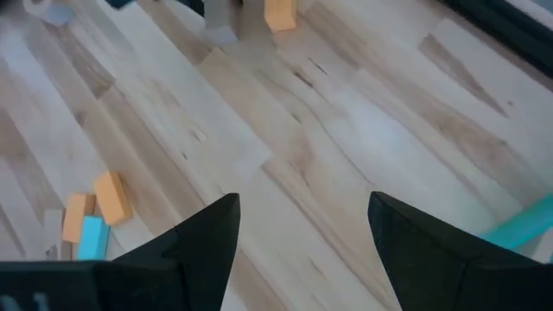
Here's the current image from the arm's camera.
[request] If we want the teal block at pixel column 92, row 245 and the small orange block at pixel column 281, row 13 less likely to touch, which way should the small orange block at pixel column 281, row 13 be nudged sideways in the picture, left or right?
[1] right
[2] left
[reply] 1
[request] For an observer opposite the camera and looking at it, does the small orange block at pixel column 281, row 13 appear to the right of the teal block at pixel column 92, row 245?
[1] yes
[2] no
[reply] 2
